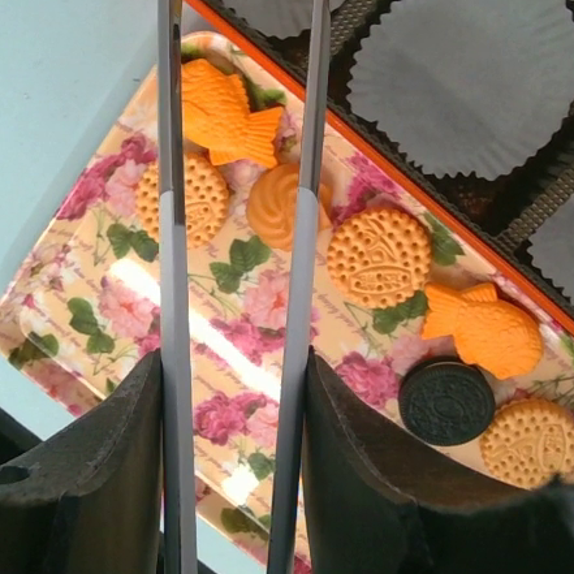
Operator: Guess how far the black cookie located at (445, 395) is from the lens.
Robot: Approx. 27.8 cm.
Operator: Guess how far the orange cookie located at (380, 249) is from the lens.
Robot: Approx. 26.4 cm.
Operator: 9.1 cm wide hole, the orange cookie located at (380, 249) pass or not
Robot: Yep.
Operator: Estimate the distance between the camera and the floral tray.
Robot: Approx. 31.7 cm.
